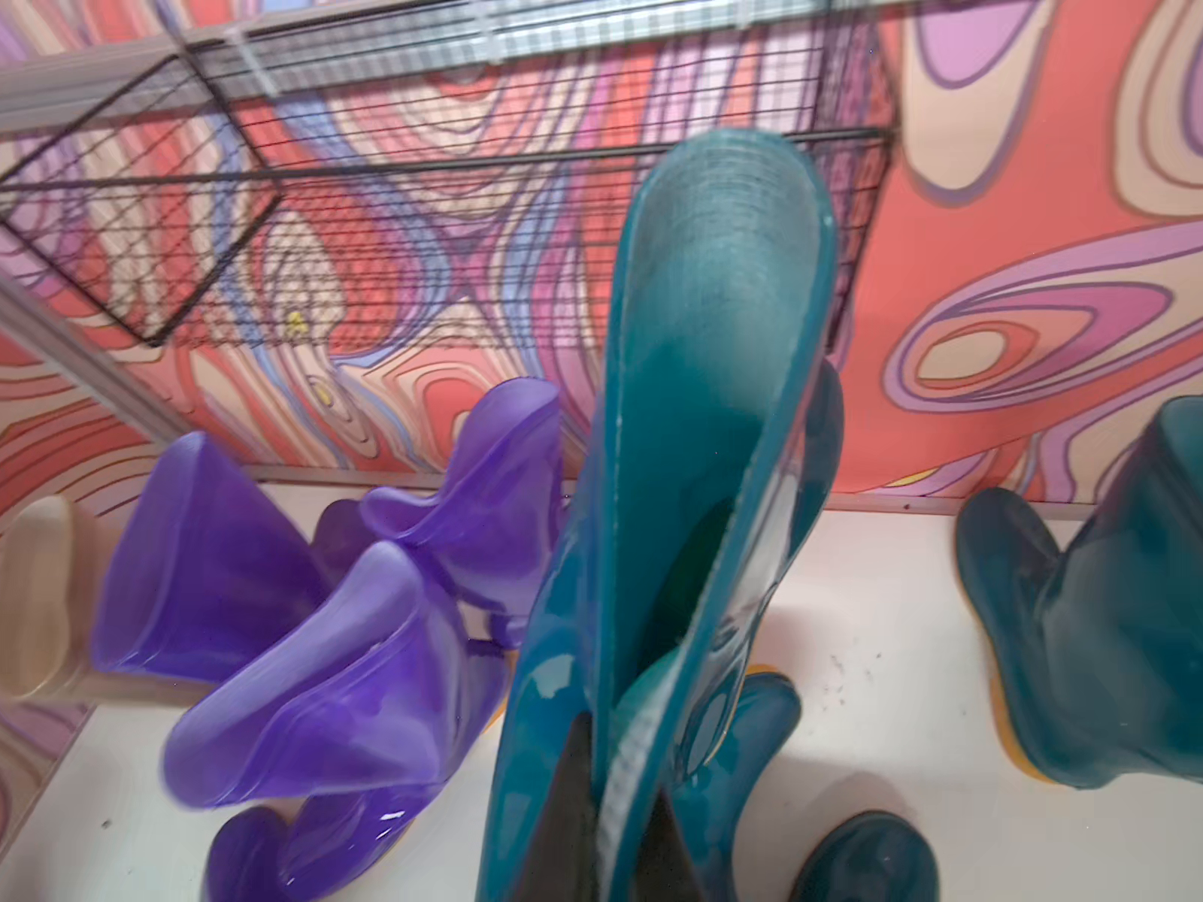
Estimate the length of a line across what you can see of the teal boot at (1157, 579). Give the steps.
Real span ≈ 19.1 cm
Edges: (1157, 414), (1157, 773)
Apparent span = 773 - 414 = 359 px
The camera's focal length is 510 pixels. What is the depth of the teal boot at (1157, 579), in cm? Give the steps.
Distance = focal length · real span / apparent span = 510 · 19.1 / 359 = 27.1 cm
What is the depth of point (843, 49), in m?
0.288
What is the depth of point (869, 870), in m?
0.365
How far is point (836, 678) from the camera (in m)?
0.469
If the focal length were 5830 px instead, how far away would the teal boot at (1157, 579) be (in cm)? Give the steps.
Distance = focal length · real span / apparent span = 5830 · 19.1 / 359 = 310.2 cm
